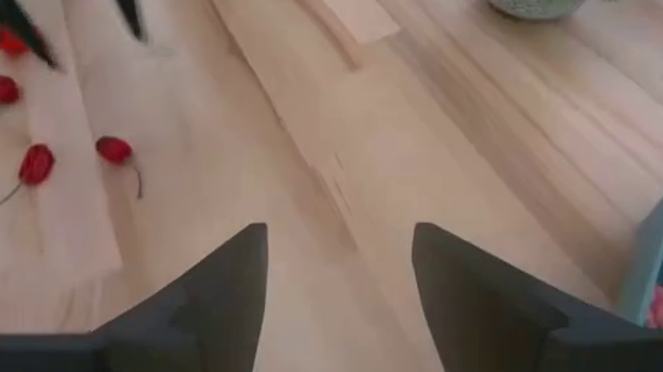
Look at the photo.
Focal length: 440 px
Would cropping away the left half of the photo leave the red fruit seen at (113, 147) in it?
no
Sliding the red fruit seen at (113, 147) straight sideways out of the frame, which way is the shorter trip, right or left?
left
